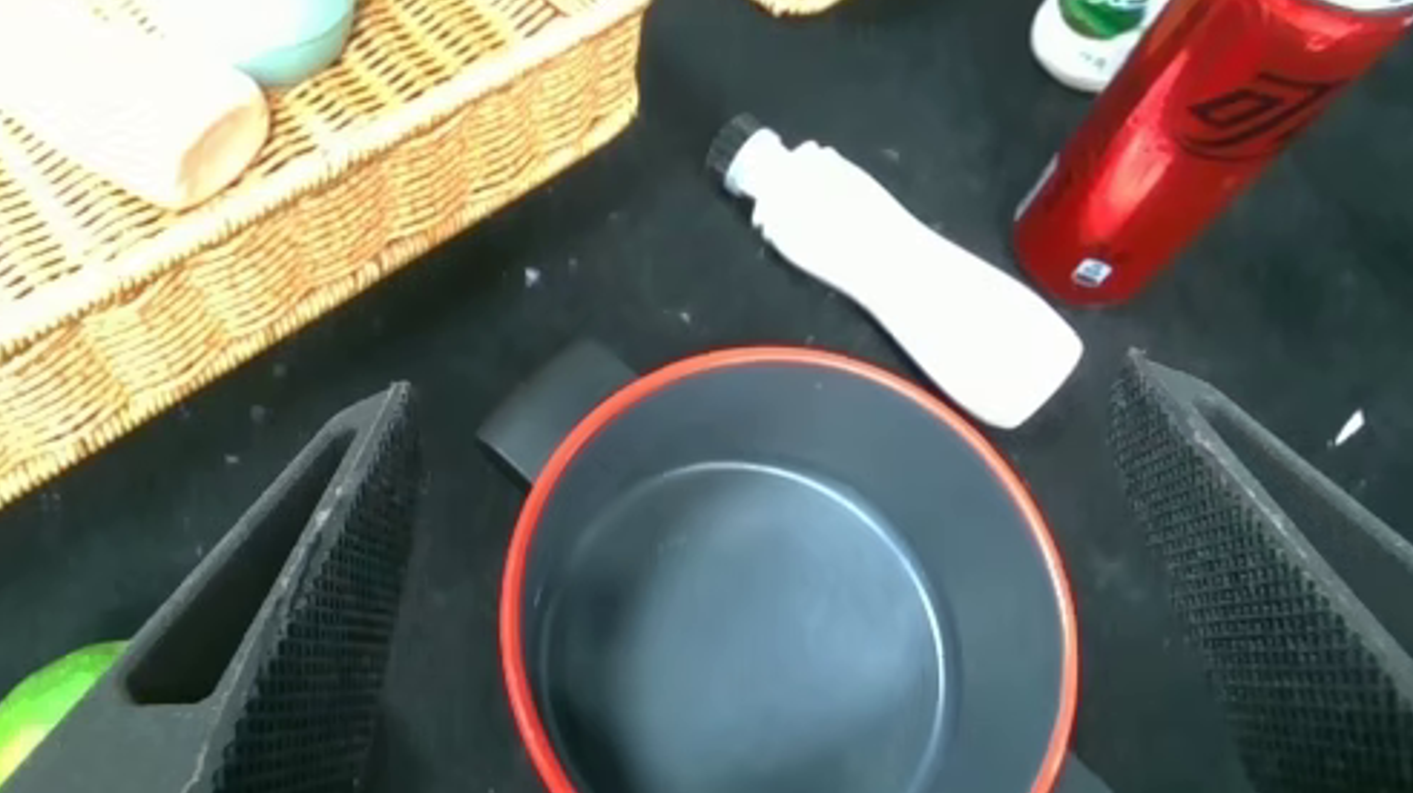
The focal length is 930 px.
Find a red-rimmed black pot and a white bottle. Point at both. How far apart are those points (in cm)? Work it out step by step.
Red-rimmed black pot: at (788, 653), depth ≈ 29.3 cm
White bottle: at (969, 320), depth ≈ 31.6 cm
Gap in the image plane ≈ 12.6 cm
Depth gap = 31.6 - 29.3 = 2.3 cm
Distance = sqrt(gap in the image plane^2 + depth gap^2) = sqrt(12.6^2 + 2.3^2) = 12.8 cm
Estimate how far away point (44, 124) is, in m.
0.296
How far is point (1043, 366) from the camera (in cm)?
31.2
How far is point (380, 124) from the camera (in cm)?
26.9
